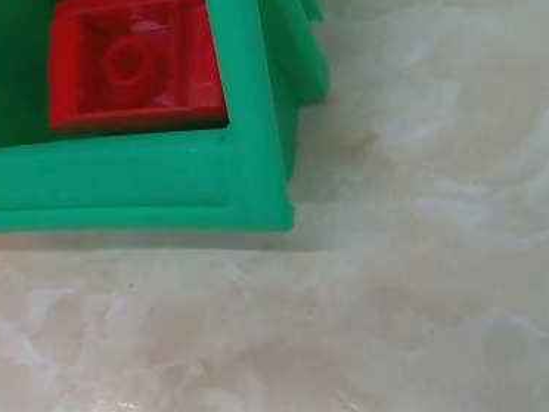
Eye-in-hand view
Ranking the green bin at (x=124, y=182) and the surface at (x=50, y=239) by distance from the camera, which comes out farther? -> In this photo, of the green bin at (x=124, y=182) and the surface at (x=50, y=239), the more distant one is the surface at (x=50, y=239).
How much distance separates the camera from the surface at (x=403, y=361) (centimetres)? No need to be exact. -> From the lens, the surface at (x=403, y=361) is about 16 cm away.
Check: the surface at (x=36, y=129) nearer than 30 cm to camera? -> Yes.
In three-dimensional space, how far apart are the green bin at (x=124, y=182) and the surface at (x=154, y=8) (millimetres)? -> The green bin at (x=124, y=182) and the surface at (x=154, y=8) sit about 49 mm from each other.
